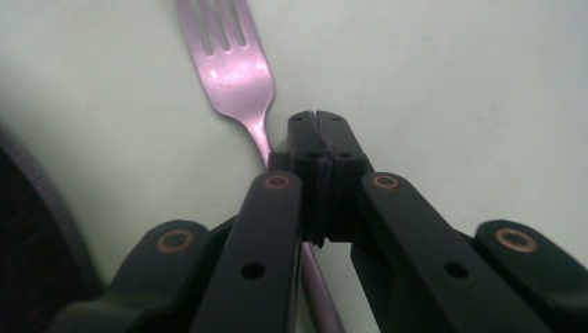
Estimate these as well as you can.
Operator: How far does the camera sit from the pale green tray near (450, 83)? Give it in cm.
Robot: 11.8 centimeters
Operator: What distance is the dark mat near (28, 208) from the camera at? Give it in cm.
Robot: 7.7 centimeters
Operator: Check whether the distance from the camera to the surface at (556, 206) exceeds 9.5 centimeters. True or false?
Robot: true
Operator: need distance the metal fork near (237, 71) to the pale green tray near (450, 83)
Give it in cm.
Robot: 8.3 centimeters
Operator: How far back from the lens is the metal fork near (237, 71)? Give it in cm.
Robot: 10.3 centimeters
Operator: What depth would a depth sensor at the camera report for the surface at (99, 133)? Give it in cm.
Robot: 9.7 centimeters
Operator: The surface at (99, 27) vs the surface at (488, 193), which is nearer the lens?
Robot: the surface at (99, 27)
